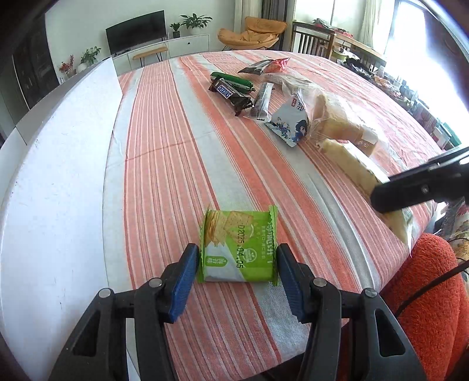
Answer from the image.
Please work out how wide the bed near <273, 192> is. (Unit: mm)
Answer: I can't answer that: there isn't a bed in the photo.
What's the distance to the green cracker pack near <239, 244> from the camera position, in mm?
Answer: Around 111 mm.
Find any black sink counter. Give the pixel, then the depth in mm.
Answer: I can't see the black sink counter here.
